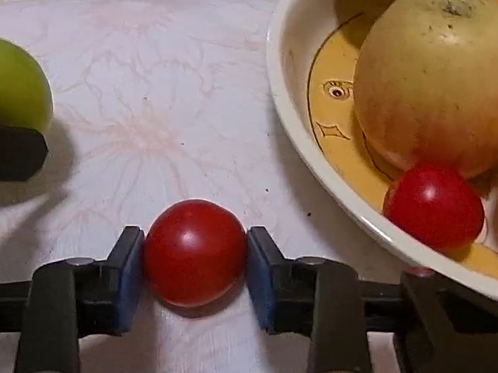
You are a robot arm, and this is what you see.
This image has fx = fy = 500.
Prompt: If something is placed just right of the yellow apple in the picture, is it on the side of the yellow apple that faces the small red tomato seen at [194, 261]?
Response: No

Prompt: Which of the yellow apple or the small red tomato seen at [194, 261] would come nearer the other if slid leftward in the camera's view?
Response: The yellow apple

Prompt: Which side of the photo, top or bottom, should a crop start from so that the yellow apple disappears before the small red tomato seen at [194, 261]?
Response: Top

